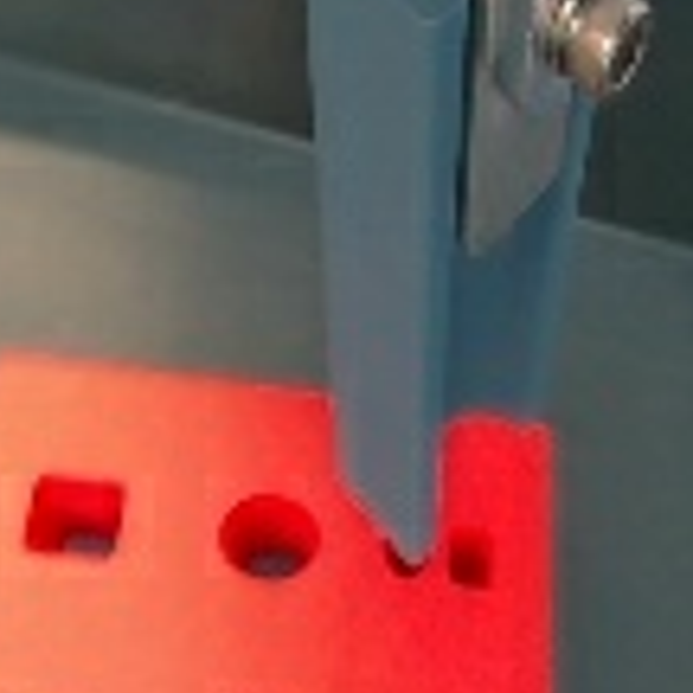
Input: Which is nearer to us in this shot, point (304,99) or point (426,580)?
Output: point (426,580)
Input: Point (413,619) is how far from the camera? Use millimeters.
Output: about 377 millimetres
Input: Would you say point (86,375) sits under 200 millimetres away from the camera? (yes/no)
Output: no
Input: I want to know how far point (247,426) is from the camera. Use millimeters.
Output: about 404 millimetres
Input: is the camera less than 500 millimetres away from point (407,567)
(yes/no)
Output: yes
